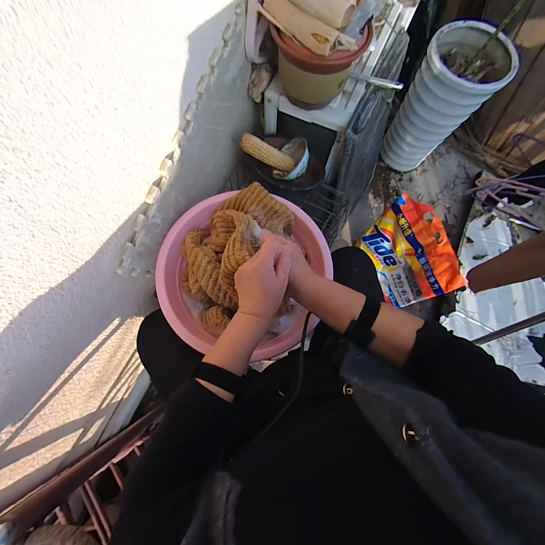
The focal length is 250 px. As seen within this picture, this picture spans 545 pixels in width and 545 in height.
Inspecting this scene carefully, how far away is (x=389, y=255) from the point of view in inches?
36.40

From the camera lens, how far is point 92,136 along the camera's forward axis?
1.106ft

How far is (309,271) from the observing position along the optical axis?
399mm

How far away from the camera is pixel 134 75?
359 millimetres

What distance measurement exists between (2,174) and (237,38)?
1.664 ft

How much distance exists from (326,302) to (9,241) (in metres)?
0.408

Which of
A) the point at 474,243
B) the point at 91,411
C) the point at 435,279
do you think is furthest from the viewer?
the point at 474,243

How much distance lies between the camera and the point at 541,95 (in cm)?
96.0

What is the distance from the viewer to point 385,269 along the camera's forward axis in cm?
96.0

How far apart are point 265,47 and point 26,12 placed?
562 mm

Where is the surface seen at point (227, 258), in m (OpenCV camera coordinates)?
(-0.079, -0.025, 0.444)

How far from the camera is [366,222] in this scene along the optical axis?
1157mm

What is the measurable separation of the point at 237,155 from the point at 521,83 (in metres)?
1.153

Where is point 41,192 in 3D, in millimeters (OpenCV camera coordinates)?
(-282, -98, 308)

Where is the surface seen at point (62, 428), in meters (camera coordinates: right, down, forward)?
(-0.469, 0.350, 0.566)

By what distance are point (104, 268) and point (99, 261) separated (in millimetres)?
21

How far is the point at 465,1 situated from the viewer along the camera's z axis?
99.3 cm

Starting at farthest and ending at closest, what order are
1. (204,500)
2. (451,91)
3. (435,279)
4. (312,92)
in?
1. (451,91)
2. (435,279)
3. (312,92)
4. (204,500)

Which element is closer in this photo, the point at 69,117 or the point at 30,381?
the point at 69,117

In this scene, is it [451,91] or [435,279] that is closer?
[435,279]

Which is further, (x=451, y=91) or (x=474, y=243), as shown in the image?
(x=474, y=243)

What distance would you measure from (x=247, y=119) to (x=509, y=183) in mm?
755

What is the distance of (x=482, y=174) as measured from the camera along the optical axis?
1190 millimetres
